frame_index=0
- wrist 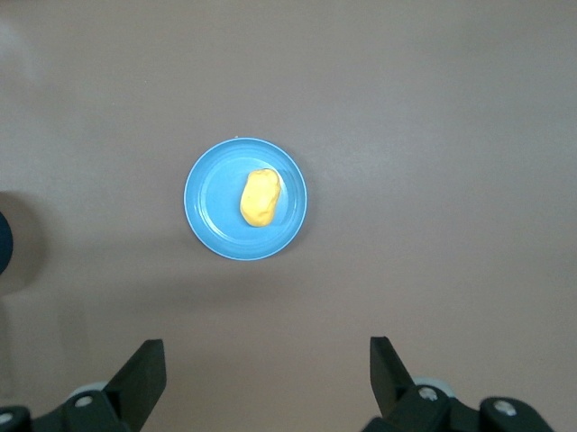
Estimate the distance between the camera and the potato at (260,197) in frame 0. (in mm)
549 millimeters

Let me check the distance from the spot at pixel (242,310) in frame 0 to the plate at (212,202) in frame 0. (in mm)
192 millimeters

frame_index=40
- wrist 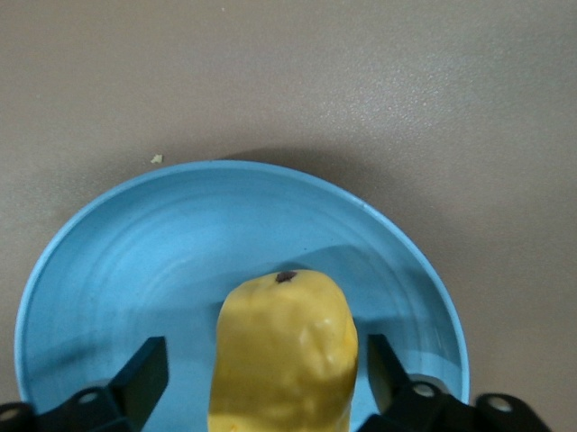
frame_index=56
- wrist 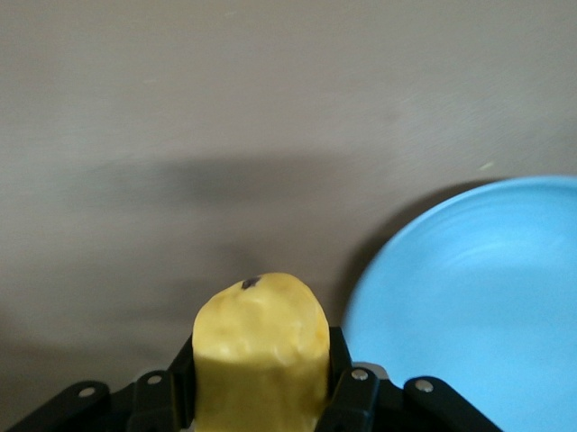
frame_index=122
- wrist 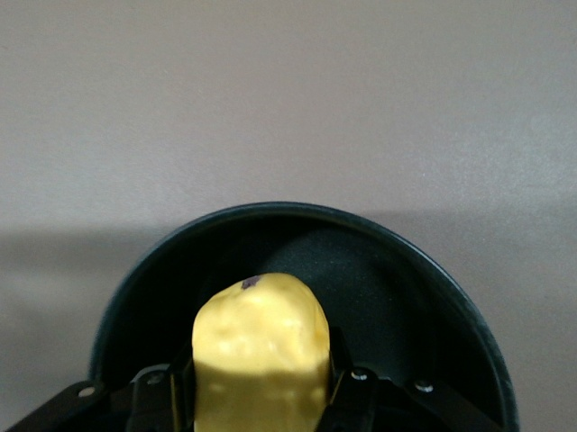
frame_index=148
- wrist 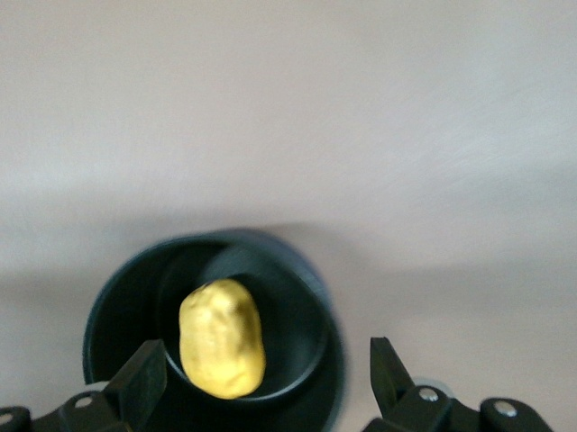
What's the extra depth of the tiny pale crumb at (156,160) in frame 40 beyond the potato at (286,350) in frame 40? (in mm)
33 millimeters

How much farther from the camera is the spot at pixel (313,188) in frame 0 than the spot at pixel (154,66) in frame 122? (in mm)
358 millimeters

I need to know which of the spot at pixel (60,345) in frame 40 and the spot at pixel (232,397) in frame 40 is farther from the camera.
The spot at pixel (60,345) in frame 40

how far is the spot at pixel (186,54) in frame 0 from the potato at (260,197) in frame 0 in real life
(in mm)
266 millimeters

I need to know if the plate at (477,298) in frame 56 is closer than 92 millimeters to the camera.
No

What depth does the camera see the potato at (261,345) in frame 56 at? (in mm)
114 millimeters

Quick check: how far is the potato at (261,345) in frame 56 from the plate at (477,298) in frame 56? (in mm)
155 millimeters

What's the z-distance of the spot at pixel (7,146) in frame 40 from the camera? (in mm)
163 millimeters

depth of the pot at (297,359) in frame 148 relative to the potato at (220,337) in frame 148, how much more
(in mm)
49 millimeters

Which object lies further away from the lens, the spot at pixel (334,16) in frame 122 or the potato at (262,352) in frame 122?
The spot at pixel (334,16) in frame 122

